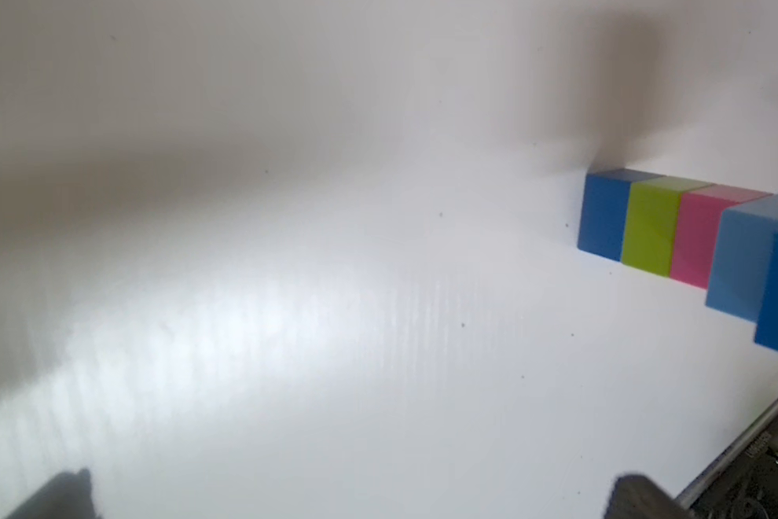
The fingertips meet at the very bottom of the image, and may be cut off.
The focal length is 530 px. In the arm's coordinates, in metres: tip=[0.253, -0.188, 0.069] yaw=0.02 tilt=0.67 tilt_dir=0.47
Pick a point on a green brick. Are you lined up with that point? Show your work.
Green brick: at (655, 193)
Going straight down, the gripper lands at: (226, 367)
Gap right in the picture ≈ 0.158 m
Gap up in the picture ≈ 0.032 m
Picture right, in the arm's axes = (cos(yaw), sin(yaw)) = (cos(0.02), sin(0.02)) = (1.000, 0.020)
Picture up, in the arm's axes = (-sin(yaw), cos(yaw)) = (-0.020, 1.000)
Move = gap right * picture right + gap up * picture up = 0.158 * (1.000, 0.020) + 0.032 * (-0.020, 1.000) = (0.157, 0.035) m
Target = tip + move = (0.253, -0.188) + (0.157, 0.035) = (0.410, -0.153) m
Distance to move = sqrt(0.157^2 + 0.035^2) = 0.161 m
Lined up (within 0.02 m)? 0.161 >= 0.02, so no
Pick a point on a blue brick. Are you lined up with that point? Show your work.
Blue brick: at (608, 187)
Going straight down, the gripper lands at: (226, 367)
Gap right in the picture ≈ 0.158 m
Gap up in the picture ≈ 0.032 m
Picture right, in the arm's axes = (cos(yaw), sin(yaw)) = (cos(0.02), sin(0.02)) = (1.000, 0.020)
Picture up, in the arm's axes = (-sin(yaw), cos(yaw)) = (-0.020, 1.000)
Move = gap right * picture right + gap up * picture up = 0.158 * (1.000, 0.020) + 0.032 * (-0.020, 1.000) = (0.157, 0.035) m
Target = tip + move = (0.253, -0.188) + (0.157, 0.035) = (0.410, -0.153) m
Distance to move = sqrt(0.157^2 + 0.035^2) = 0.161 m
Lined up (within 0.02 m)? 0.161 >= 0.02, so no
